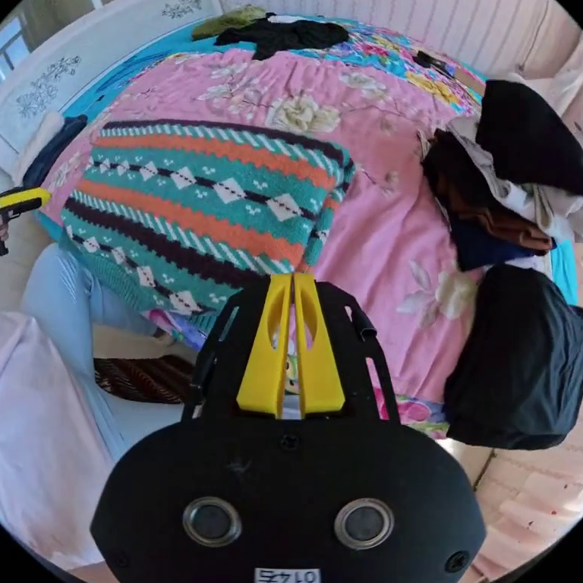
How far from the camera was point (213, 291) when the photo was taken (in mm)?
275

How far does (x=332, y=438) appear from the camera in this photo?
48 mm

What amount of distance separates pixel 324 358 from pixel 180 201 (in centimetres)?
32.3

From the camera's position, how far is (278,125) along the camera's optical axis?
0.357 meters

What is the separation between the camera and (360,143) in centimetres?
33.6

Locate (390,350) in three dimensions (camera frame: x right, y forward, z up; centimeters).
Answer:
(13.8, 27.6, -8.4)

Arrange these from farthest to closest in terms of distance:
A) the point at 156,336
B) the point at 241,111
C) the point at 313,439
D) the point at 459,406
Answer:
1. the point at 156,336
2. the point at 241,111
3. the point at 459,406
4. the point at 313,439

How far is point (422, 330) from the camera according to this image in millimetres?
281

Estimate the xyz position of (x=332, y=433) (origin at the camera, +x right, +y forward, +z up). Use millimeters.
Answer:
(11, 49, -37)

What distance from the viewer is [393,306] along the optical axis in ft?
0.928

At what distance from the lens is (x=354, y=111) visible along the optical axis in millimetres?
359

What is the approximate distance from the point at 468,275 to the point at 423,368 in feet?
0.582

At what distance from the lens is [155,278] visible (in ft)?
0.946

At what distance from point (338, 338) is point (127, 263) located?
14.40 inches

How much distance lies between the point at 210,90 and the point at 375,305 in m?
0.665

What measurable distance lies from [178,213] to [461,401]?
53.1cm

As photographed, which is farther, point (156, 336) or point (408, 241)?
point (156, 336)

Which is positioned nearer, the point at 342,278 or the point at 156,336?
the point at 342,278

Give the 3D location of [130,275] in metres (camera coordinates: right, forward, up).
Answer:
(-0.266, 0.294, 0.023)

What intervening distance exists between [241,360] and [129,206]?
39.3 cm

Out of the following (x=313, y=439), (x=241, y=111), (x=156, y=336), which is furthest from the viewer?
(x=156, y=336)

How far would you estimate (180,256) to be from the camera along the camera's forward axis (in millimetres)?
282

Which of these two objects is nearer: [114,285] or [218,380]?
[218,380]
